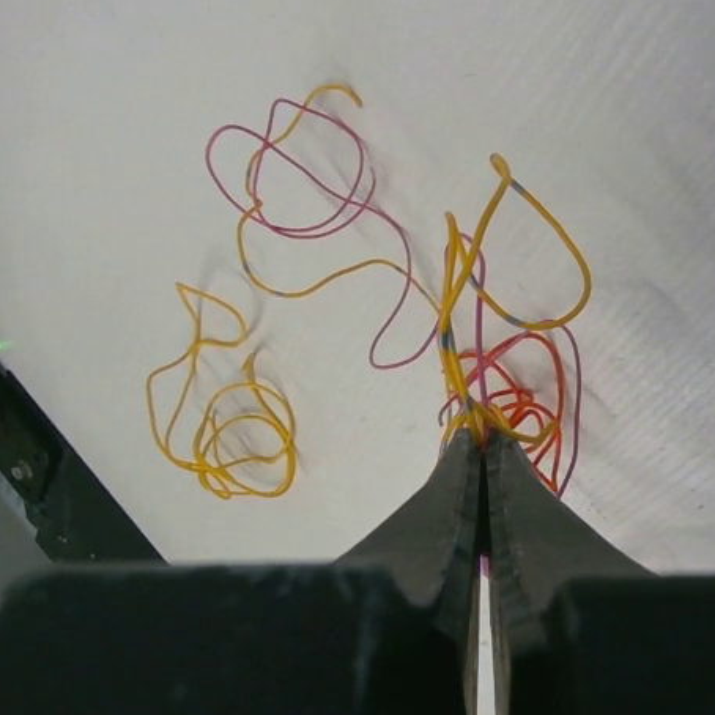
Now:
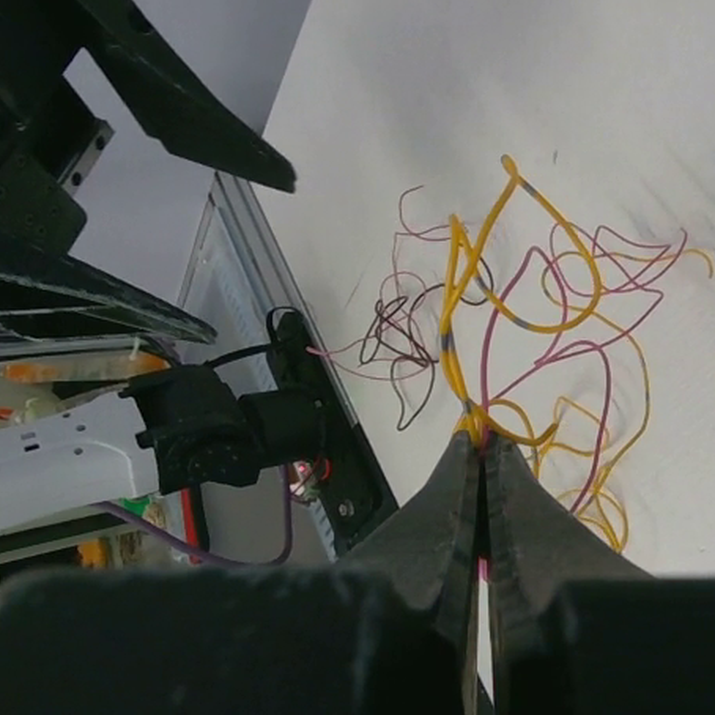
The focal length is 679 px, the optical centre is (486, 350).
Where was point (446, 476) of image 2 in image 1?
on the gripper
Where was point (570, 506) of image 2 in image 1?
[236, 408]
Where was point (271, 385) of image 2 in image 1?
out of view
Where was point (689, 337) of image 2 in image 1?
[294, 188]
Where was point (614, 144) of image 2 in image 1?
out of view
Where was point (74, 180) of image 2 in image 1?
out of view
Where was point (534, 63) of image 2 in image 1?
out of view
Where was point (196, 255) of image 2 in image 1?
out of view
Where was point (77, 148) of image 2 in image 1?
out of view
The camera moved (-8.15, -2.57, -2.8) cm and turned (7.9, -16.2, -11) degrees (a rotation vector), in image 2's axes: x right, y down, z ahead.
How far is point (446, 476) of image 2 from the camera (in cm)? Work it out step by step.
In image 1: it moves with the camera, so can't triangulate
Estimated depth ≈ 11.0 cm
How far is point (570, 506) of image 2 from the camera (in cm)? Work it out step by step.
In image 1: (236, 408)
Lens distortion: small
With the camera's turn undone = (236, 408) rotated by (-7.9, 16.2, 11) degrees = (420, 468)
Shift in x = 420 - 570 = -150 px
Pixels from centre = 420 - 486 = -66 px
Depth = (focal length × move right - pixels from centre × move ahead) / shift = (679 × (-8.15) - (-66) × (-2.8)) / (-150) = (-5533.85 - 184.8) / (-150) = -5718.65 / (-150) = 38.1 cm
